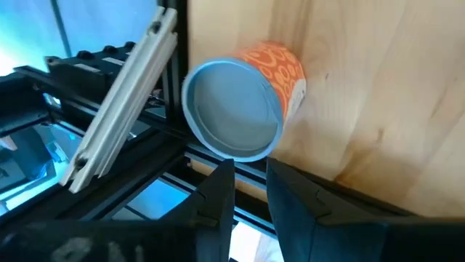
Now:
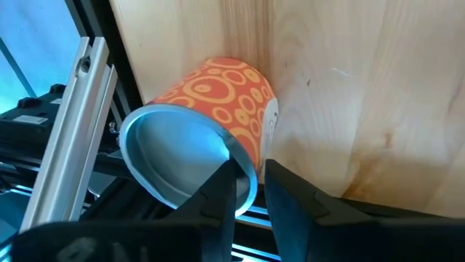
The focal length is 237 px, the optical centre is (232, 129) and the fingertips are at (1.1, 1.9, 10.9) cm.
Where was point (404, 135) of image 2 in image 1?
[393, 133]
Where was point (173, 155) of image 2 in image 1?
[220, 105]
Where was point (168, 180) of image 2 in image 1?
[209, 128]
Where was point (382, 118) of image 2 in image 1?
[378, 115]
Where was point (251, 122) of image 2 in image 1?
[284, 85]
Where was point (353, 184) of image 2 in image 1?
[345, 171]
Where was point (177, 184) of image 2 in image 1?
[215, 133]
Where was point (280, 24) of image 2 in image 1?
[315, 26]
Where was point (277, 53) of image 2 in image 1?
[308, 48]
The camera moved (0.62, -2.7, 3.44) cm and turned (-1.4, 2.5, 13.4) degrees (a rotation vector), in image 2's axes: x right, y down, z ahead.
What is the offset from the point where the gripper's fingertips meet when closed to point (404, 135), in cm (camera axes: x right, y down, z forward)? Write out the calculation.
In image 1: (393, 133)
Lens distortion: small
With the camera's turn undone = (393, 133) rotated by (1.4, -2.5, -13.4) degrees = (375, 92)
Parallax in y = 92 - 135 = -43 px
Pixels from centre = 92 - 129 = -37 px
Depth = (focal length × move down - pixels from centre × move ahead) / parallax = (237 × (-2.7) - (-37) × 3.44) / (-43) = (-639.9 - (-127.28)) / (-43) = -512.62 / (-43) = 11.9 cm
Right of the camera ≈ 8.8 cm
Down from the camera ≈ 0.3 cm
Offset = (right, down, depth) - fingertips = (8.8, 0.3, 11.9) - (1.1, 1.9, 10.9) = (7.7, -1.6, 1.0) cm
Is that point where the fingertips would close? no
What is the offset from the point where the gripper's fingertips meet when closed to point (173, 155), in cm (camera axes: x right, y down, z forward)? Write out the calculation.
In image 1: (220, 105)
Lens distortion: small
With the camera's turn undone = (220, 105) rotated by (1.4, -2.5, -13.4) degrees = (204, 104)
Parallax in y = 104 - 155 = -51 px
Pixels from centre = 104 - 129 = -25 px
Depth = (focal length × move down - pixels from centre × move ahead) / parallax = (237 × (-2.7) - (-25) × 3.44) / (-51) = (-639.9 - (-86)) / (-51) = -553.9 / (-51) = 10.9 cm
Right of the camera = (x - centre x) × depth / focal length = (173 - 232) × 10.9 / 237 = -2.7 cm
Down from the camera = (y - centre y) × depth / focal length = (155 - 129) × 10.9 / 237 = 1.2 cm
Offset = (right, down, depth) - fingertips = (-2.7, 1.2, 10.9) - (1.1, 1.9, 10.9) = (-3.8, -0.7, 0.0) cm
Is that point where the fingertips would close? maybe
